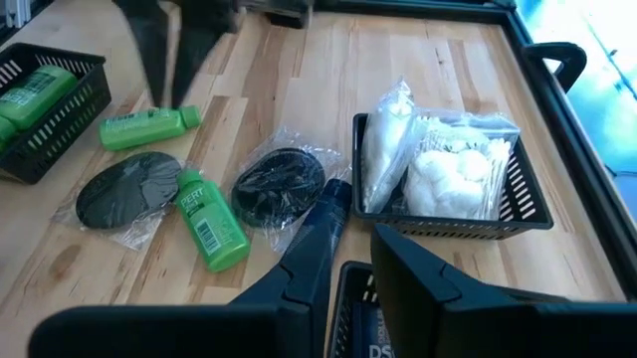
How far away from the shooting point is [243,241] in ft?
0.863

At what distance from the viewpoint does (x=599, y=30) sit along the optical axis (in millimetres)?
2146

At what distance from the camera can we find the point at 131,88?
15.73 inches

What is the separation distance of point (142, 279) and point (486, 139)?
31.1 centimetres

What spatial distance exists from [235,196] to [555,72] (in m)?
0.450

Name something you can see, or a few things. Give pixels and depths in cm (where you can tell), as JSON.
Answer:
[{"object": "grey disc", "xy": [126, 189], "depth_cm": 30.3}, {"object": "clear-wrapped black disc", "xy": [279, 184]}]

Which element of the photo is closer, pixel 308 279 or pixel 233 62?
pixel 308 279

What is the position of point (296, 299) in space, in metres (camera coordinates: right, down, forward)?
(-0.005, 0.022, 0.058)

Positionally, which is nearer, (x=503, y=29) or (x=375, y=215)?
(x=375, y=215)

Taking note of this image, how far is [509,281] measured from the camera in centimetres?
27.2

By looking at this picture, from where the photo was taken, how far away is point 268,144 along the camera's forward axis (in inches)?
13.73

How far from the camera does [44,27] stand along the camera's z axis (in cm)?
47.2

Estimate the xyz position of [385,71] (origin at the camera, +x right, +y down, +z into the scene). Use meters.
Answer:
(0.083, -0.147, 0.438)

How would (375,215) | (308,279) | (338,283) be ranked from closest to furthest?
1. (308,279)
2. (338,283)
3. (375,215)

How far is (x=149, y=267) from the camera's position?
0.887 feet

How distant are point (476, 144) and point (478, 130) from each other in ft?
0.047

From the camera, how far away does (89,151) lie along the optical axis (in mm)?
339

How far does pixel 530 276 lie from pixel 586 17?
9.358ft
